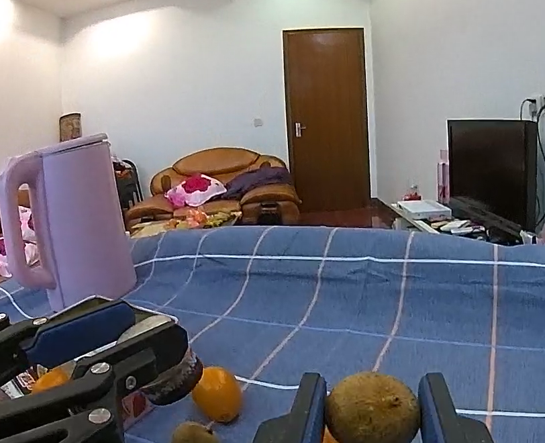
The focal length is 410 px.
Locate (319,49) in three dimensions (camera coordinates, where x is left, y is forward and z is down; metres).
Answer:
(-0.421, 4.209, -1.881)

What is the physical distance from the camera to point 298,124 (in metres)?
4.348

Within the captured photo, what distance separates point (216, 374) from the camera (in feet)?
0.870

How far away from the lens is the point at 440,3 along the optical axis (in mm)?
2286

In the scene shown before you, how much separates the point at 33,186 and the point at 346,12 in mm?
4439

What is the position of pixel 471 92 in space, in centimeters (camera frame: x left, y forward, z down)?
(-106.3, 203.6, -75.5)

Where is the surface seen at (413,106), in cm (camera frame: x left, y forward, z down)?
(-106.1, 303.4, -93.3)

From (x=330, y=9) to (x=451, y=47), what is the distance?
7.695 ft

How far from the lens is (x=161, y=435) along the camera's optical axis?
245mm

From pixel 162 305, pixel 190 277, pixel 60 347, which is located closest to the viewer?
pixel 60 347

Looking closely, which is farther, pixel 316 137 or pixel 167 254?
pixel 316 137

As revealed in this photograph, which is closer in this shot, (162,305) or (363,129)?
(162,305)

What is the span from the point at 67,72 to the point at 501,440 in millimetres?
5169

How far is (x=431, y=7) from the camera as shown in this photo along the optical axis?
7.974ft

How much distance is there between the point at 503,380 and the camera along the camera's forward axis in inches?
9.53

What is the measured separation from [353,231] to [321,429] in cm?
36.1

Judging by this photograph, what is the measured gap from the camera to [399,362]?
0.962 ft

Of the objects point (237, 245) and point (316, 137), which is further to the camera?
point (316, 137)

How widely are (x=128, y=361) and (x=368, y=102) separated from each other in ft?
14.809

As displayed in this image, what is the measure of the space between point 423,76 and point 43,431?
122.12 inches

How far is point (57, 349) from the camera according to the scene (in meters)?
0.158

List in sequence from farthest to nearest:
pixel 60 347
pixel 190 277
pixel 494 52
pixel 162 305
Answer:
pixel 494 52 > pixel 190 277 > pixel 162 305 > pixel 60 347

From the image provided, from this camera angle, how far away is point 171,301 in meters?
0.477
